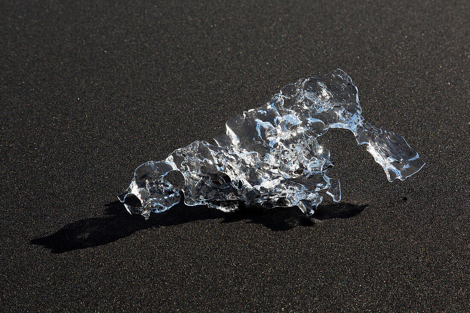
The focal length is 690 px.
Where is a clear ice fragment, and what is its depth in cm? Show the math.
Location: (271, 153)
Edge pixels: (118, 198), (398, 135)
Size in the image = sqrt((398 - 118)^2 + (198 - 135)^2) = 287 px
True size ≈ 24.0 cm
Depth = focal length * true size / size in the image = 690 * 24.0 / 287 = 57.7 cm
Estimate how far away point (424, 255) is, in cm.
56.1
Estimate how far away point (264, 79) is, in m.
0.736
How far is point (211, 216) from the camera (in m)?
0.589
